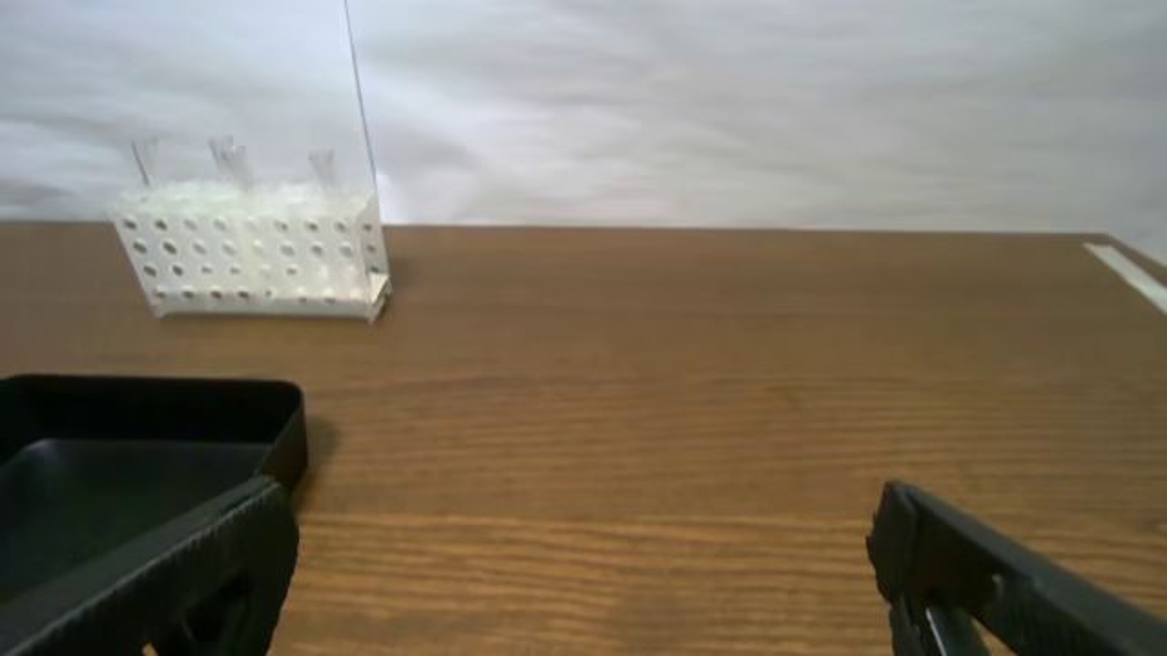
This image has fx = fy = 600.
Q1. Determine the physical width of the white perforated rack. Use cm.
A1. 9.7cm.

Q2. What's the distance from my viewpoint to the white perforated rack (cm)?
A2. 43.8cm.

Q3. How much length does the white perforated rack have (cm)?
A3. 18.6cm.

